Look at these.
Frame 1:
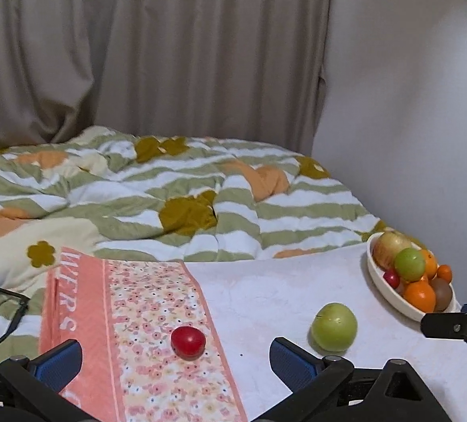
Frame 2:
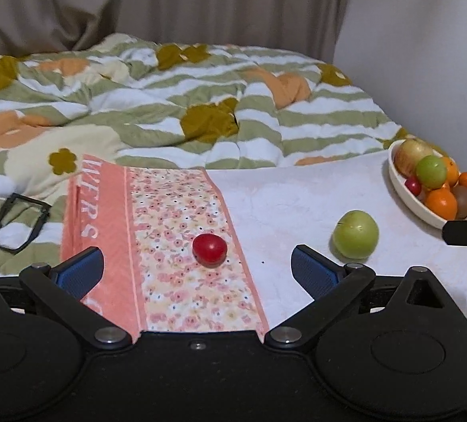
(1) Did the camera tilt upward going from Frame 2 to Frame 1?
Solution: yes
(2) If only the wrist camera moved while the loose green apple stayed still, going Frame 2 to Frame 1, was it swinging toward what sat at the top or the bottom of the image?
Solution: the top
